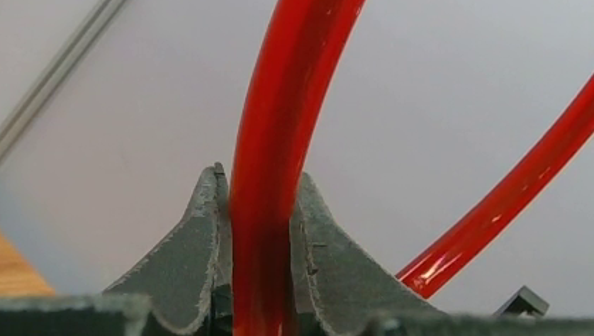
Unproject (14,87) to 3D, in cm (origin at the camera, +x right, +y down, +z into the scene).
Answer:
(-45.6, -13.0, 96.0)

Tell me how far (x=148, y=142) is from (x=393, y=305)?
2.997 feet

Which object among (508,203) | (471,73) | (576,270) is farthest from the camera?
(471,73)

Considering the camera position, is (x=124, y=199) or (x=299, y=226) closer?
(x=299, y=226)

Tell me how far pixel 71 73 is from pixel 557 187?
30.03 inches

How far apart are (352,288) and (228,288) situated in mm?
21

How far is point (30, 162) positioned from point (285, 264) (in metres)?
0.989

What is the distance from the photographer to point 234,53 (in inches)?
37.11

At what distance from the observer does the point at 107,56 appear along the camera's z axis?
99.4 centimetres

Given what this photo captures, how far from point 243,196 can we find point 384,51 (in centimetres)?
80.5

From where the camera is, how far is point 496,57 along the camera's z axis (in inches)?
33.30

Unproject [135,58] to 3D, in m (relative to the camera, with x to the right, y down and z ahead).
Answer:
(-0.265, -0.179, 0.982)

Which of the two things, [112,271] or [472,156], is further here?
[112,271]

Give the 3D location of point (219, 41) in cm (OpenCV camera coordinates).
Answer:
(-12.4, -20.0, 95.1)

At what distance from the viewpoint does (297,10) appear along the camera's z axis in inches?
3.68

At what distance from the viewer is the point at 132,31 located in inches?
38.95

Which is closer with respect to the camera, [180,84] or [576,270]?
[576,270]

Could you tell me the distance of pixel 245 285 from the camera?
0.115m

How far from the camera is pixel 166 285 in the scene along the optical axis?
83mm

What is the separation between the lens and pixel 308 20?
9.3cm

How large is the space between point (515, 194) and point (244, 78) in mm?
773

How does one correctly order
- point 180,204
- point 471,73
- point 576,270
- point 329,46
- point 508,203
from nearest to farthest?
point 329,46 < point 508,203 < point 576,270 < point 471,73 < point 180,204

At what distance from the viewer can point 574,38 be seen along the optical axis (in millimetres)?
825
